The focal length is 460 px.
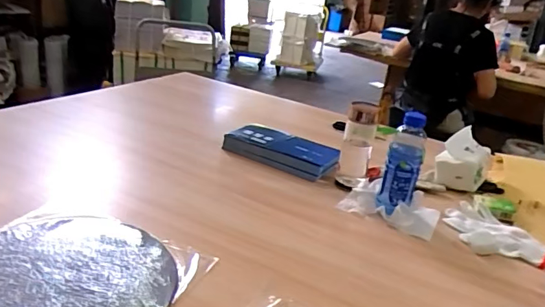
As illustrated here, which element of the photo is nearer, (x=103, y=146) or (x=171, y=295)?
(x=171, y=295)

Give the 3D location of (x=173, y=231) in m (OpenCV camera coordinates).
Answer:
(-0.165, 0.130, 0.760)

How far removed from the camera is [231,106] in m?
1.423

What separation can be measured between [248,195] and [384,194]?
10.63 inches

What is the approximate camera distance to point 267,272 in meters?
0.697

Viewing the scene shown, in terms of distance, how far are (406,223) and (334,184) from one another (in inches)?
7.52

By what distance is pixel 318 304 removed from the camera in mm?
647

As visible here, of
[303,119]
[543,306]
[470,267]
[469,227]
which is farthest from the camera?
[303,119]

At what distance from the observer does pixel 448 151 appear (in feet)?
3.544

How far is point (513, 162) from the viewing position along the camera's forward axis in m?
1.230

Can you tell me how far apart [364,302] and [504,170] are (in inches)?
28.75

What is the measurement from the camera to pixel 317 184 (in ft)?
3.293

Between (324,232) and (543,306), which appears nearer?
(543,306)

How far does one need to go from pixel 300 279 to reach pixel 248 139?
18.58 inches

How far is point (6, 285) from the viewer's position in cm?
59.2

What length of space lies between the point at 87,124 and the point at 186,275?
2.210 ft

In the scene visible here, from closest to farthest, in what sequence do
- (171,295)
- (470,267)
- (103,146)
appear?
(171,295) → (470,267) → (103,146)

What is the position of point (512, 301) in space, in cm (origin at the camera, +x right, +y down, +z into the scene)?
(36.5, 22.5, 69.4)

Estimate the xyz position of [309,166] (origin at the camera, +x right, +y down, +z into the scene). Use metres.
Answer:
(0.081, 0.029, 1.007)

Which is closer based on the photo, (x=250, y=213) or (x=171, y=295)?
(x=171, y=295)

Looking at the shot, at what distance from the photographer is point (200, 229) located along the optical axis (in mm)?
775

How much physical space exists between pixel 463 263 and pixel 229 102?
0.880 meters

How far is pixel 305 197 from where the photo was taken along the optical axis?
0.934 m
